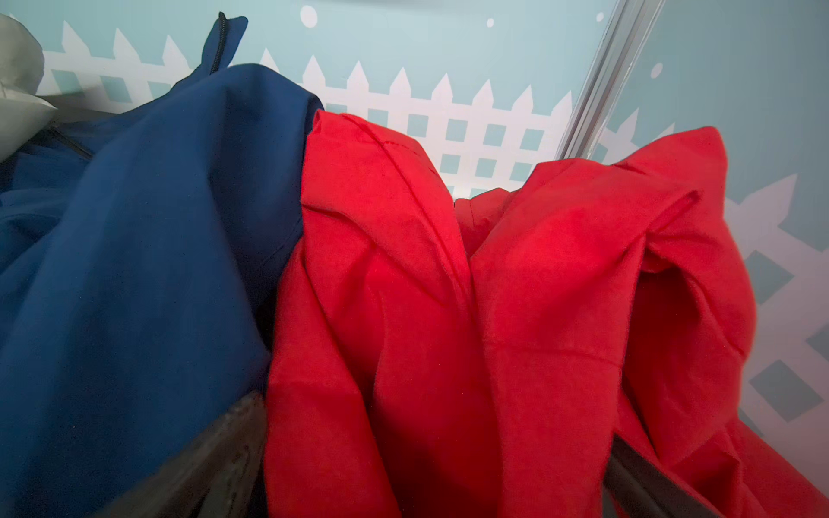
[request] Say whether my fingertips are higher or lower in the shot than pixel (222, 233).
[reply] lower
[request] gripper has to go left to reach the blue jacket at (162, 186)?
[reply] yes
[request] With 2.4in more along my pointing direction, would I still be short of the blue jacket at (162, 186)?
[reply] no
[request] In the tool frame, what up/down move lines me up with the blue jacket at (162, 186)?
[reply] 2.4in up
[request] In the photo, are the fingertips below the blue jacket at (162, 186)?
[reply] yes
